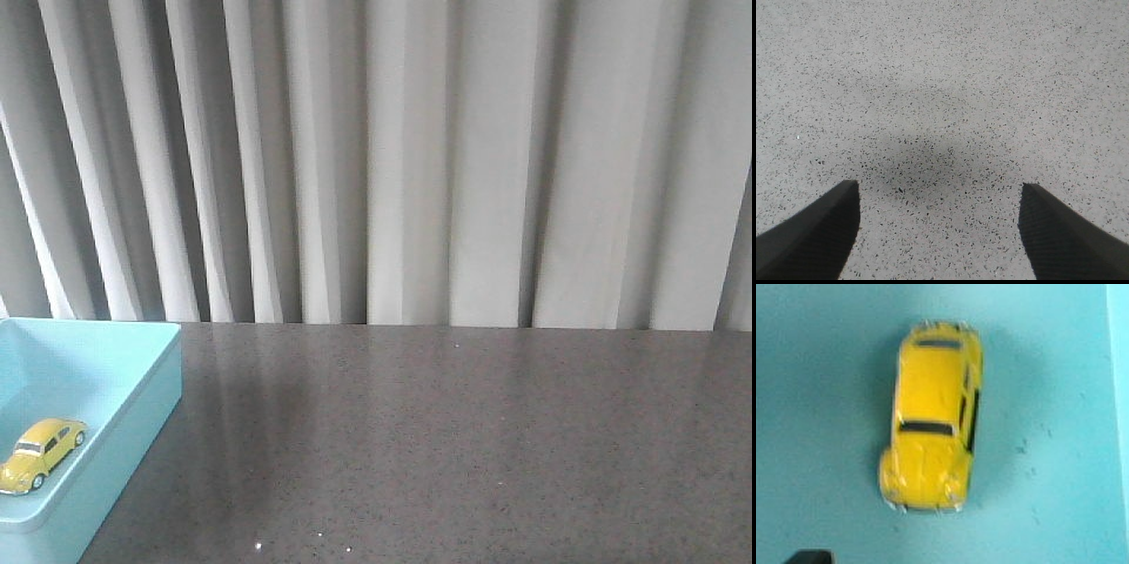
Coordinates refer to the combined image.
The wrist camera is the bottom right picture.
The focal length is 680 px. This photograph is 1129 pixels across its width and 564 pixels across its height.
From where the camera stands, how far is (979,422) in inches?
15.47

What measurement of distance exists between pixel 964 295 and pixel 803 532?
0.546ft

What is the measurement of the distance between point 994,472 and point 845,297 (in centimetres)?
14.4

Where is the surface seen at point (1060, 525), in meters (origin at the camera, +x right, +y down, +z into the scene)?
(0.064, 0.055, 0.368)

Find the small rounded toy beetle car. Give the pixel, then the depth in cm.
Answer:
(933,418), 34.5 cm

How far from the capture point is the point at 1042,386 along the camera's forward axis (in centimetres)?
39.6

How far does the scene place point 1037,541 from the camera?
36.6 cm

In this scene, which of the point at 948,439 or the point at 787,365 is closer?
the point at 948,439

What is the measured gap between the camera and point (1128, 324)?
36.3 cm

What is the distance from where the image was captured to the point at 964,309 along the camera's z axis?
1.365 feet

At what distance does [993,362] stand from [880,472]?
9.9 cm

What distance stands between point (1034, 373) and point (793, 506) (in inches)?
6.09

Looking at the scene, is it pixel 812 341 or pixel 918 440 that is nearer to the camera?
pixel 918 440

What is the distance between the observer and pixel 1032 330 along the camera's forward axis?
0.41 metres

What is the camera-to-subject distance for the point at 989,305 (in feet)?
1.36

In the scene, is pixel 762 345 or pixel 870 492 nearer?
pixel 870 492

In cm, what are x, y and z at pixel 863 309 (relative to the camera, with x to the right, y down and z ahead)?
(-4.7, -6.9, 42.2)

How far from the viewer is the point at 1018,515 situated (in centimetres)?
37.2
